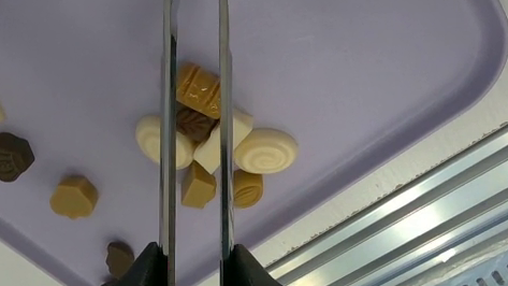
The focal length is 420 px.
Prompt: I'd like to know the width of the tan chocolate at [198, 190]. Report lengths in inches. Format: JSON
Response: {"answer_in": 0.8}

Prompt: From this vantage point, how far off is the lilac tray (inches)? Format: JSON
Response: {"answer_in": 8.6}

Prompt: Estimate how far from the lens the tan chocolate at [198, 190] is. Report lengths in inches. Format: JSON
Response: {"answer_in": 9.7}

